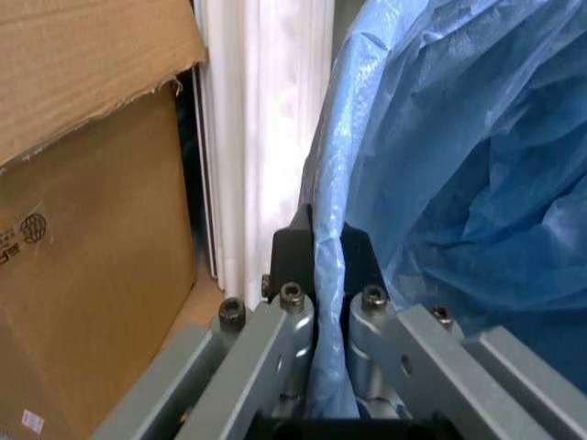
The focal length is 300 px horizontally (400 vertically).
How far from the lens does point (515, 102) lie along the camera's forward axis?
0.18m

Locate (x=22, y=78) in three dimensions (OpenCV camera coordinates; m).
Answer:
(-0.225, -0.089, 0.247)

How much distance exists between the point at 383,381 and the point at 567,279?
193 millimetres

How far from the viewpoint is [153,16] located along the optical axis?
0.39 m

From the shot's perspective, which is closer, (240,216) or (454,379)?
(454,379)

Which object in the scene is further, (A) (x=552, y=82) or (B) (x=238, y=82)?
(B) (x=238, y=82)

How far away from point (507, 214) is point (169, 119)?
0.51 meters

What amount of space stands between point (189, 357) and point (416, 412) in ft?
0.19

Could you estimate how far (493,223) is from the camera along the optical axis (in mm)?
220

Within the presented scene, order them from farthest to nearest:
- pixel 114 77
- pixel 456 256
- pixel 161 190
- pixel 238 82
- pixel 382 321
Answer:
pixel 161 190 > pixel 238 82 > pixel 114 77 > pixel 456 256 > pixel 382 321

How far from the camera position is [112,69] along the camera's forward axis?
1.066ft

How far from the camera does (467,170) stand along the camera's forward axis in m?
0.21

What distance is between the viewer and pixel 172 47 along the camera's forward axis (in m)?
0.42

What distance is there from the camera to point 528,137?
18.4 cm

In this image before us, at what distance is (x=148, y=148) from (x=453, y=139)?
1.504 feet

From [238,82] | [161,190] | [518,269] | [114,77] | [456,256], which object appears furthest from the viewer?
[161,190]

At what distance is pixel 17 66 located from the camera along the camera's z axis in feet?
0.81

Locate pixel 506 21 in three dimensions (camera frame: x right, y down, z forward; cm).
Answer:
(10.5, -7.3, 14.5)

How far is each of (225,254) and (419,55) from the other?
0.54 meters

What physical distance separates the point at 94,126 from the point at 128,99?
0.223ft

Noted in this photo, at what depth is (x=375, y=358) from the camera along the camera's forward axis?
89 millimetres

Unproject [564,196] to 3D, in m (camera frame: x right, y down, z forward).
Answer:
(0.172, -0.012, 0.187)

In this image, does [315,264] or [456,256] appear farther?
[456,256]
